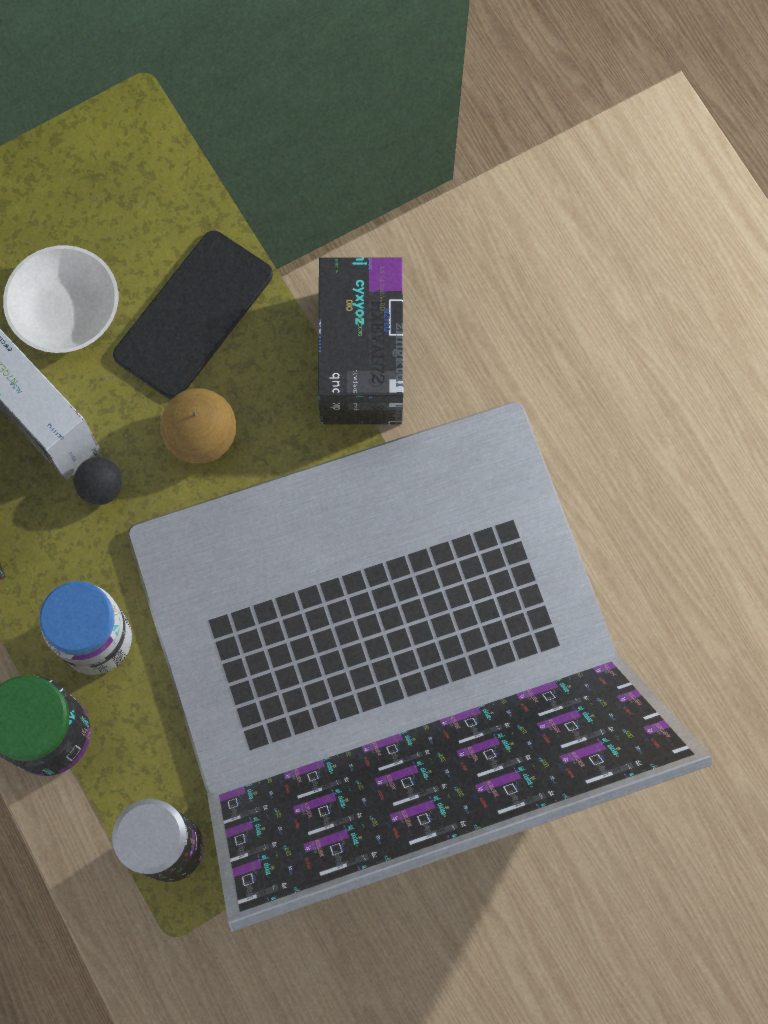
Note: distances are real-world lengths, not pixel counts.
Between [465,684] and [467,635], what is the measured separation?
40 mm

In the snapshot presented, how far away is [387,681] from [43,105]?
74.1cm

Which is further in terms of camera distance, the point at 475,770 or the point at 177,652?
the point at 177,652

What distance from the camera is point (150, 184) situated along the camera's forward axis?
1484mm

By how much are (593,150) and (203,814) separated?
66.7cm

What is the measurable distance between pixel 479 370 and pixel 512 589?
0.642 ft

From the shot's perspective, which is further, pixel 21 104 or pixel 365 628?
pixel 21 104

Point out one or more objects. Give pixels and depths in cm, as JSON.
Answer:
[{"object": "laptop", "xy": [394, 663], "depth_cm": 136.3}, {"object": "phone", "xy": [193, 314], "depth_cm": 144.4}]

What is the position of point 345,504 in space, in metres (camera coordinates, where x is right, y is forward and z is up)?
(-0.032, 1.397, 0.006)

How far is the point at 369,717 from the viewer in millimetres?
1351

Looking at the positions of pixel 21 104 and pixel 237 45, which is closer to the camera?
pixel 21 104

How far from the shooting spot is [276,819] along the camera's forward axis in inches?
49.47

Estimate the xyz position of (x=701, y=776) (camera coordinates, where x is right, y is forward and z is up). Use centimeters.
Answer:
(25.4, 135.3, -21.2)

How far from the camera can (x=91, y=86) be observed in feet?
5.672

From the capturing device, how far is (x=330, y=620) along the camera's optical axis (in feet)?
4.500

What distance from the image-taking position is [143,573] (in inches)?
54.38

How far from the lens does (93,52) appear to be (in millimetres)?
1676

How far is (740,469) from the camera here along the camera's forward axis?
4.655 ft
